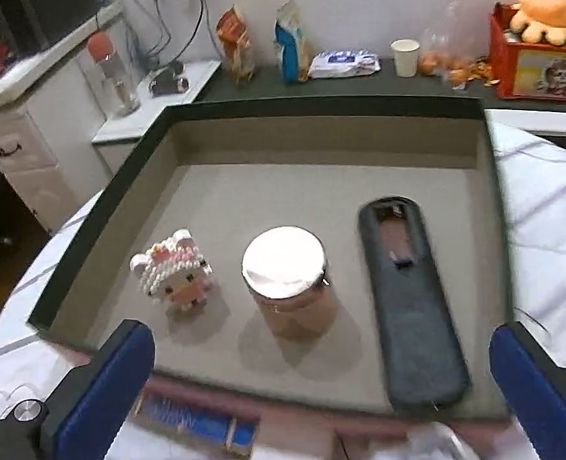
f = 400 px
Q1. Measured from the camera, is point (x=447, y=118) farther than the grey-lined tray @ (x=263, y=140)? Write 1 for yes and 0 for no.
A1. 0

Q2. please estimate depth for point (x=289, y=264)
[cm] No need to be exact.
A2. approx. 21 centimetres

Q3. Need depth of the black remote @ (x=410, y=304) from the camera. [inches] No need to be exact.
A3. approx. 9 inches

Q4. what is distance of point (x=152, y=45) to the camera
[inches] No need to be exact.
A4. approx. 48 inches

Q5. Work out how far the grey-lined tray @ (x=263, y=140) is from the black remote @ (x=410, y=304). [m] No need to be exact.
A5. approx. 0.20 metres

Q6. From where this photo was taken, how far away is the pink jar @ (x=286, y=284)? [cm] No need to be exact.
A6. approx. 20 centimetres

